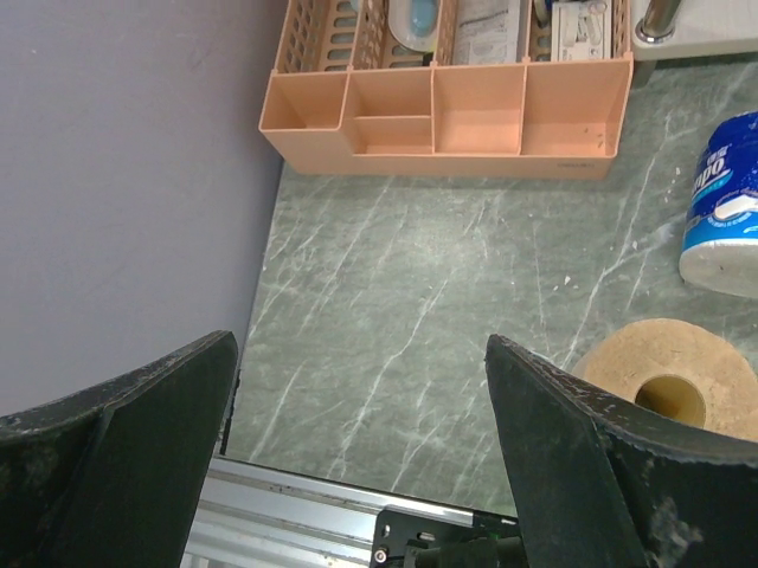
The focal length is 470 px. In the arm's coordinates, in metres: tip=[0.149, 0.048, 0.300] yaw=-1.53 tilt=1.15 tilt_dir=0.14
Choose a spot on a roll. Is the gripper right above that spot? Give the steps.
Roll: at (719, 249)
Going straight down, the gripper lands at: (453, 390)
Error right in the image ≈ 0.195 m
Error up in the image ≈ 0.092 m
Image right, in the arm's axes = (cos(yaw), sin(yaw)) = (cos(-1.53), sin(-1.53)) = (0.041, -0.999)
Image up, in the arm's axes = (-sin(yaw), cos(yaw)) = (0.999, 0.041)
Move = error right × image right + error up × image up = 0.195 × (0.041, -0.999) + 0.092 × (0.999, 0.041) = (0.100, -0.191) m
New position = tip + move = (0.149, 0.048) + (0.100, -0.191) = (0.249, -0.143) m
Distance to move = √(0.100² + (-0.191)²) = 0.216 m
Lined up (within 0.02 m)? 0.216 ≥ 0.02, so no
